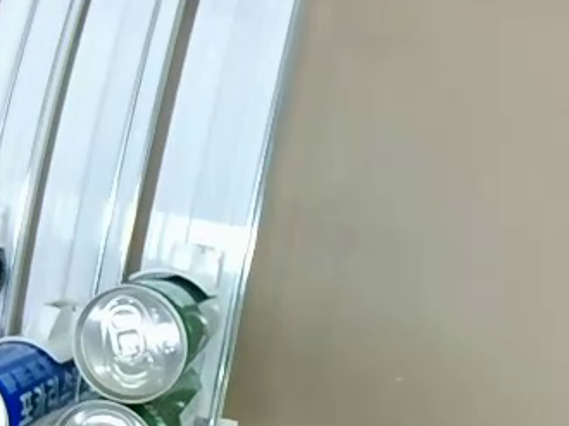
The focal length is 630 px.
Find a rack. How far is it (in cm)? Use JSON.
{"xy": [66, 100], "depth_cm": 39.1}
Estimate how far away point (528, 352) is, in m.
0.401
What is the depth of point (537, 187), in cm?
39.3
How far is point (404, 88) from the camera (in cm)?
39.0
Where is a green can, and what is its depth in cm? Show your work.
Pixel: (143, 332)
Edge pixels: (102, 293), (182, 374)
Apparent size = √((182 - 102)² + (374 - 293)²) = 114 px
Actual size ≈ 5.0 cm
Depth = focal length × actual size / apparent size = 630 × 5.0 / 114 = 27.6 cm
